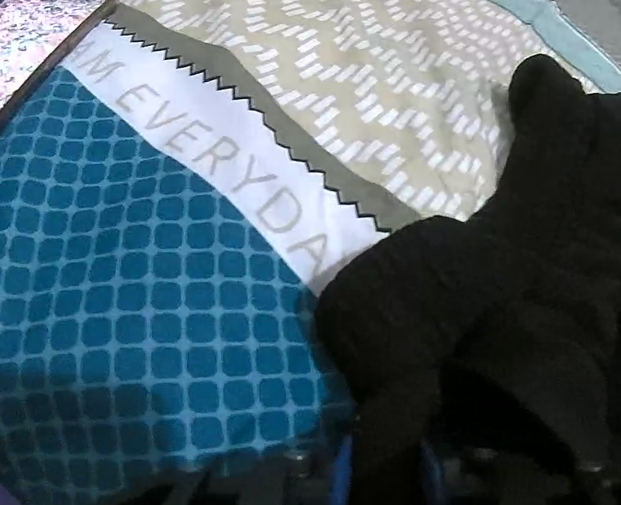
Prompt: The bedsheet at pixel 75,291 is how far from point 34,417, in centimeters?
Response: 4.5

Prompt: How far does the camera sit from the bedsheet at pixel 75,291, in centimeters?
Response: 15.4

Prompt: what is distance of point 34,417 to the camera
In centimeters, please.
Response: 13.6

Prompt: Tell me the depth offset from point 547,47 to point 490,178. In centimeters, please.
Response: -11.3

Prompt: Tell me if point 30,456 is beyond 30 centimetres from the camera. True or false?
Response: False.

